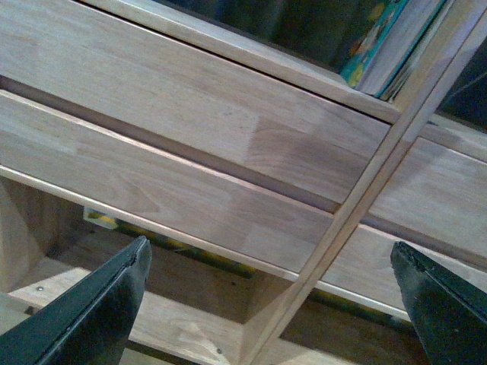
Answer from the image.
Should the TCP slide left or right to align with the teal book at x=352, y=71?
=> right
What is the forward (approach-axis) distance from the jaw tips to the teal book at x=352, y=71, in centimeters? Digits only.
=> 39.0
